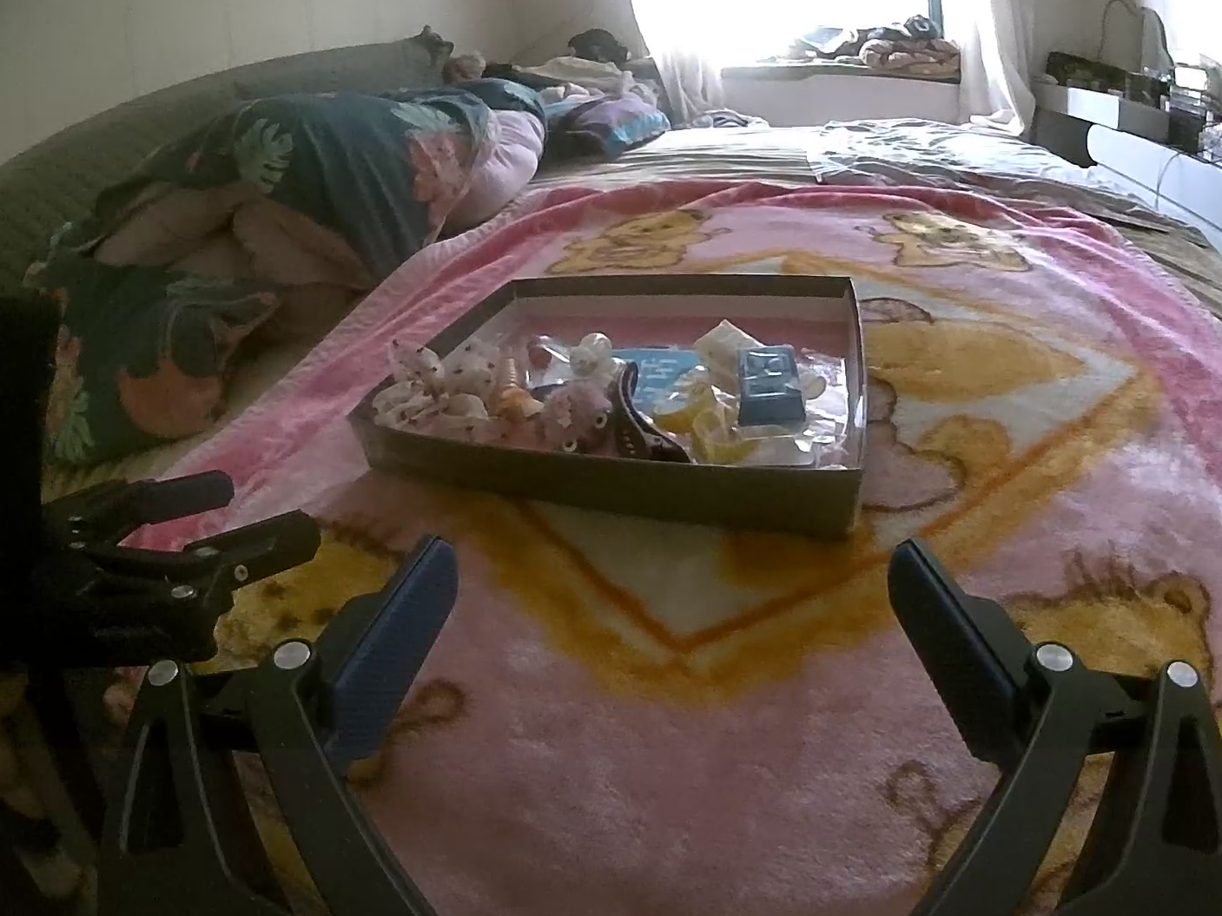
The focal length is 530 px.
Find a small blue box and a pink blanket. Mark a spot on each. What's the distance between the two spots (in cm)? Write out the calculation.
Small blue box: at (771, 398), depth ≈ 23.8 cm
Pink blanket: at (656, 735), depth ≈ 15.7 cm
Offset in the image plane ≈ 12.7 cm
Depth offset = 23.8 − 15.7 = 8.1 cm
Straight-line distance = √(offset in the image plane² + depth offset²) = √(12.7² + 8.1²) = 15.1 cm
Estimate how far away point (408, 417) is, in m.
0.29
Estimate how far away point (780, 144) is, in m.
1.25
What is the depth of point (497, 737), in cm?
15.8
